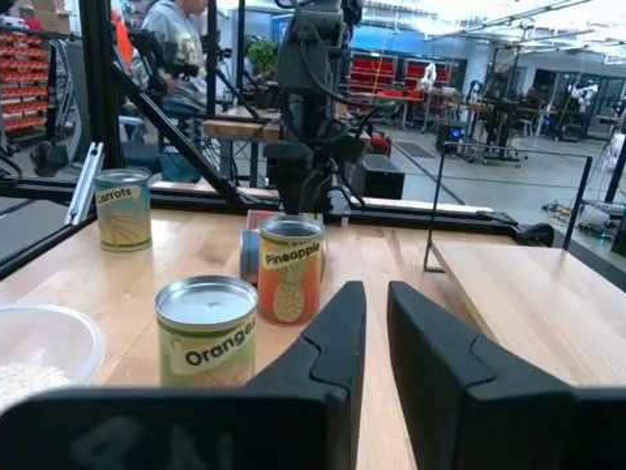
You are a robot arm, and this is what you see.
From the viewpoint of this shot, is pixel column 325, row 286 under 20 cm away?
no
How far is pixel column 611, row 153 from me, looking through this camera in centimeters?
approx. 382.7 cm
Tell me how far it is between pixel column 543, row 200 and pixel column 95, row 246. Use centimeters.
approx. 344.5 cm
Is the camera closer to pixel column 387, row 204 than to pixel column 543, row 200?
yes
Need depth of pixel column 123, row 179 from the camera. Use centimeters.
approx. 56.3 cm
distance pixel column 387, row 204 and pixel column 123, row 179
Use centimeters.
approx. 49.1 cm
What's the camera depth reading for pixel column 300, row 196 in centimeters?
approx. 53.1 cm
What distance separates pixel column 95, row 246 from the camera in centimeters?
approx. 59.9 cm
